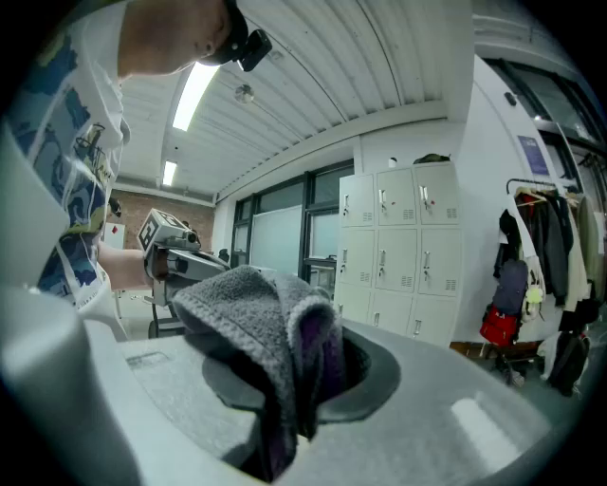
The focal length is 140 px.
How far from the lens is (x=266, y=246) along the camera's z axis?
3009mm

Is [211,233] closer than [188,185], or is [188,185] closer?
[188,185]

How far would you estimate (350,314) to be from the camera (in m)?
0.996

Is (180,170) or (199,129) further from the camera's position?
(180,170)

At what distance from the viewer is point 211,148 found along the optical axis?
2.094m

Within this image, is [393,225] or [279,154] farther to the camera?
[279,154]

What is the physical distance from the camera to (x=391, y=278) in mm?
855

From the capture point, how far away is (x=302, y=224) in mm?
2311

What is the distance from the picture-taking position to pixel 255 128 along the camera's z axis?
177.1 cm

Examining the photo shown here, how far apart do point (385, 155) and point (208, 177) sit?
3.958 metres

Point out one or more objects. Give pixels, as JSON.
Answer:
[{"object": "folded grey cloth", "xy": [269, 332]}]

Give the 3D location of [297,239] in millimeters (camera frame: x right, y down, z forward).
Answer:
(-127, -63, 2481)

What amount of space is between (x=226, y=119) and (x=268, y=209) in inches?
79.55

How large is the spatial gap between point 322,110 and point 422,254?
1996 millimetres

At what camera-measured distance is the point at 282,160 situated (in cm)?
237.0

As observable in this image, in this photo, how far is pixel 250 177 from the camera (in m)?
2.990

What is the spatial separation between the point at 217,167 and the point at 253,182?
0.946 m

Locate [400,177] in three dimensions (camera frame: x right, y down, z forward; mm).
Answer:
(691, -471, 865)
